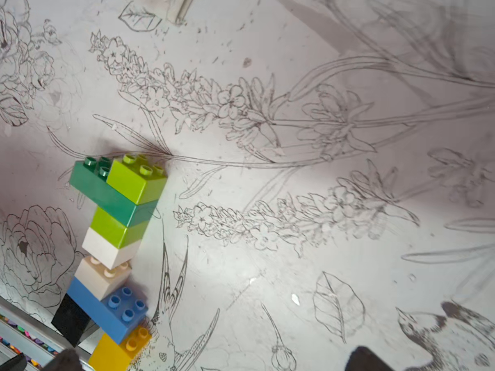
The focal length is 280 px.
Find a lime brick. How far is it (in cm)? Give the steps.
Location: (119, 235)
Opposite edges: (91, 223), (142, 237)
Span in pixels = √((142 − 91)² + (237 − 223)²) = 53 px
Real span ≈ 4.1 cm
Distance = focal length × real span ÷ span in pixels = 280 × 4.1 ÷ 53 = 21.7 cm
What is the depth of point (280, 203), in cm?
20.0
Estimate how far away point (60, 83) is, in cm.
25.0
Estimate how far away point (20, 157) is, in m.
0.28
